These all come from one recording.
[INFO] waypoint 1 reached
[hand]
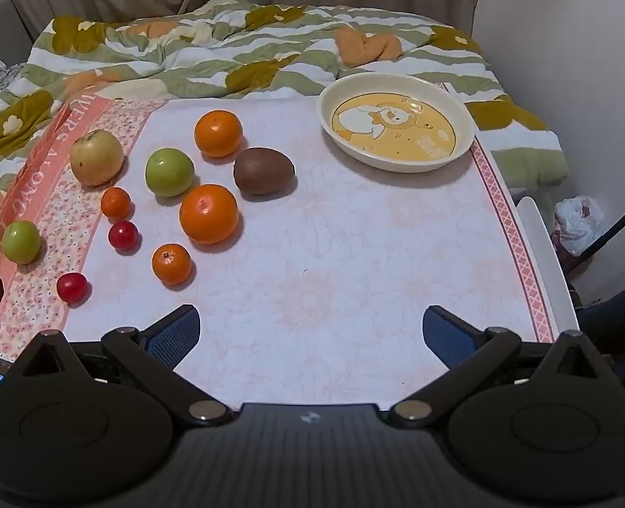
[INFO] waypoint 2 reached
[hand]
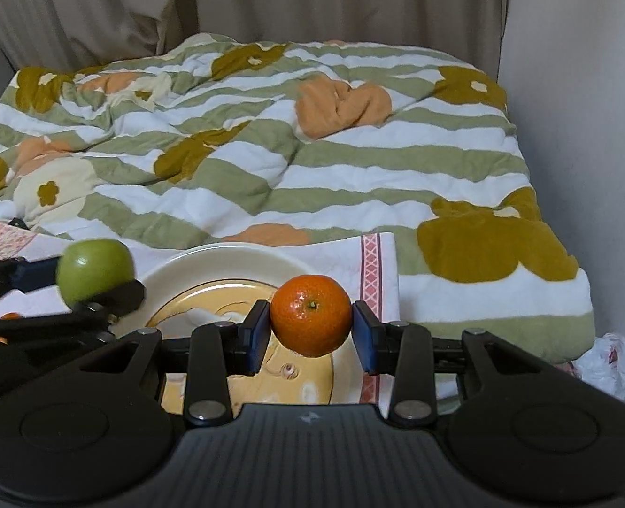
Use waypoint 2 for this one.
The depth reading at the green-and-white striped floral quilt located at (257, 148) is 25.0in.
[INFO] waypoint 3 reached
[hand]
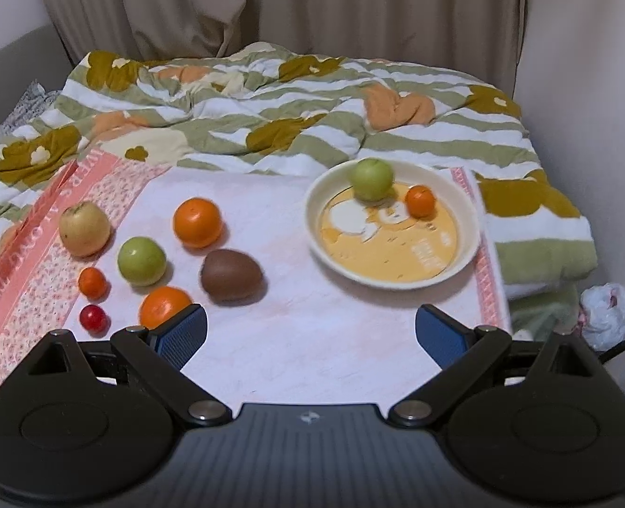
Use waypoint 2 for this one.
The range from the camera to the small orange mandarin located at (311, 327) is 5.0in.
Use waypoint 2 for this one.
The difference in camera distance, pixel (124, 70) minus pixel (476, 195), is 15.4in.
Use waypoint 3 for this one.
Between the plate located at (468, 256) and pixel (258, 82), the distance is 39.5in.
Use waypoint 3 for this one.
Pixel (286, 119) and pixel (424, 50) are 31.7in apart.
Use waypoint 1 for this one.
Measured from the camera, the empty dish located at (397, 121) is 16.9in away.
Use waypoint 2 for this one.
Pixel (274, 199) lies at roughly 24.3in from the camera.
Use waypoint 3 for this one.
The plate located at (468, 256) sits 12.9in from the camera.
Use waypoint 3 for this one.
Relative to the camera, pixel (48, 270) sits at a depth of 14.9in.
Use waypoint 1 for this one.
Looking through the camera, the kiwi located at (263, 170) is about 13.6in away.
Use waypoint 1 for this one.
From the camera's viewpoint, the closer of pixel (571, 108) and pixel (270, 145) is pixel (270, 145).
